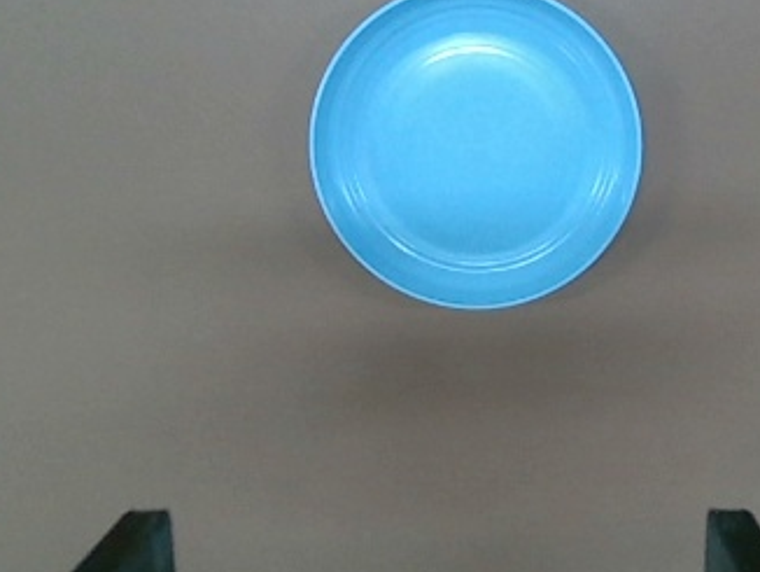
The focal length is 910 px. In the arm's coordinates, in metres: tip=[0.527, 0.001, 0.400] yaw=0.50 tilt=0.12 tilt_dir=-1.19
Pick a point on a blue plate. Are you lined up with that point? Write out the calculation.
Blue plate: at (474, 145)
Spot straight below the gripper: (491, 152)
Error right in the picture ≈ -0.010 m
Error up in the picture ≈ 0.004 m
Picture right, in the arm's axes = (cos(yaw), sin(yaw)) = (cos(0.50), sin(0.50)) = (0.878, 0.479)
Picture up, in the arm's axes = (-sin(yaw), cos(yaw)) = (-0.479, 0.878)
Move = error right × picture right + error up × picture up = -0.010 × (0.878, 0.479) + 0.004 × (-0.479, 0.878) = (-0.011, -0.001) m
Goal = tip + move = (0.527, 0.001) + (-0.011, -0.001) = (0.516, 0.000) m
Distance to move = √((-0.011)² + (-0.001)²) = 0.011 m
Lined up (within 0.02 m)? 0.011 < 0.02, so yes
